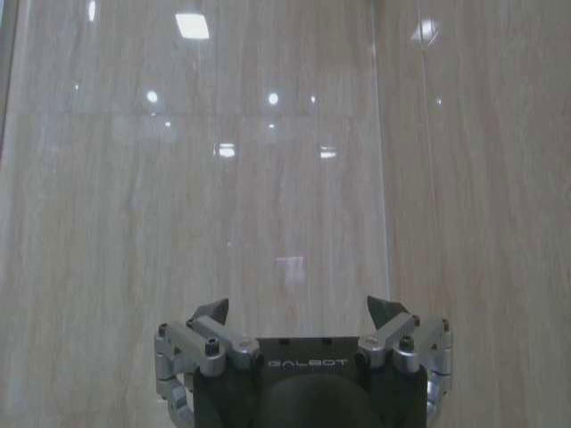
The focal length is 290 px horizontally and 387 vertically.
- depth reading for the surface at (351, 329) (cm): 77.0
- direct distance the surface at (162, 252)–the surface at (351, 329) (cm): 52.9
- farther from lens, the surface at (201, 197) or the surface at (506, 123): surface at (201, 197)
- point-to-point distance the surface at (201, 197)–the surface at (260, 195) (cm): 16.4
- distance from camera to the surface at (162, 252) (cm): 77.0
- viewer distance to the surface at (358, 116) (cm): 85.8
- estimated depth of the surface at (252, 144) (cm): 82.4
